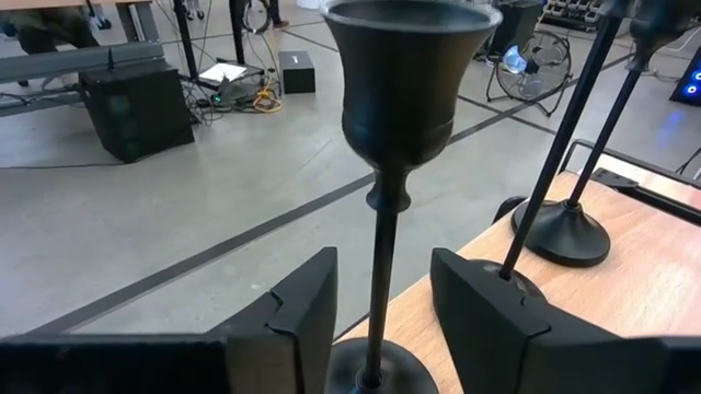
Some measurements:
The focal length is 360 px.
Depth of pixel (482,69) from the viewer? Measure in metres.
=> It's roughly 3.597m from the lens.
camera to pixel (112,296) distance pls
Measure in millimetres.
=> Its depth is about 1359mm.
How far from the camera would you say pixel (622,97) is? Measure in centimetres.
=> The camera is 20.8cm from pixel (622,97).
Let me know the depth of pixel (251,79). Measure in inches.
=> Estimated at 114.4in.
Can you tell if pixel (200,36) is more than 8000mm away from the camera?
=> No
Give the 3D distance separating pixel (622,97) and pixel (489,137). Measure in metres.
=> Close to 2.447m.
